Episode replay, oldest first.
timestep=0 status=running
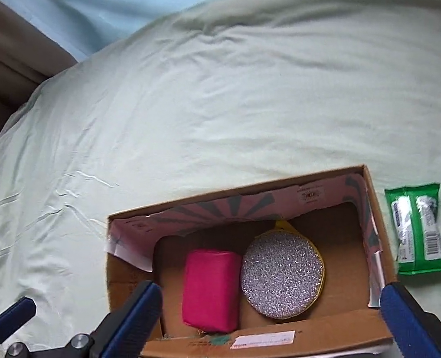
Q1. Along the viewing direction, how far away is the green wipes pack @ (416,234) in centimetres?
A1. approximately 22.7 centimeters

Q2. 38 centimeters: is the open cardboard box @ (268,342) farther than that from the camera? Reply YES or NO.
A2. NO

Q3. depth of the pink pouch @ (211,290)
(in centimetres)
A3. approximately 28.8 centimeters

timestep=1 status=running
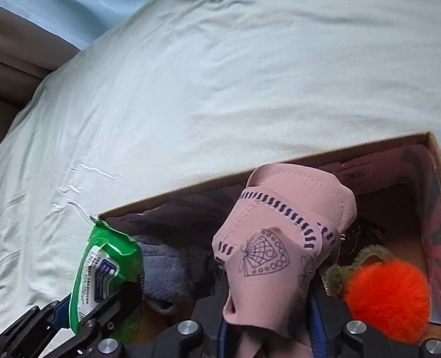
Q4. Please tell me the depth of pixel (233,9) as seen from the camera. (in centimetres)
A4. approximately 38.8 centimeters

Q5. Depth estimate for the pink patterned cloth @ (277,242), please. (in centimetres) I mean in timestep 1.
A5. approximately 9.3 centimeters

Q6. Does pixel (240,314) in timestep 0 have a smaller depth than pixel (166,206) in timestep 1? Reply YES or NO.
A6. NO

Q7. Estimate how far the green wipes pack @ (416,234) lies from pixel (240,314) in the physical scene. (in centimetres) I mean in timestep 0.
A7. approximately 22.7 centimeters

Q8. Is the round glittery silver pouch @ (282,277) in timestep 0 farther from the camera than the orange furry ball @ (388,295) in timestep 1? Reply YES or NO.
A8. YES

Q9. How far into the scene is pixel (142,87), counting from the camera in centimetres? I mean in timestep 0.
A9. approximately 53.4 centimeters

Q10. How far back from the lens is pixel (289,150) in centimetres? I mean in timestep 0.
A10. approximately 35.0 centimeters

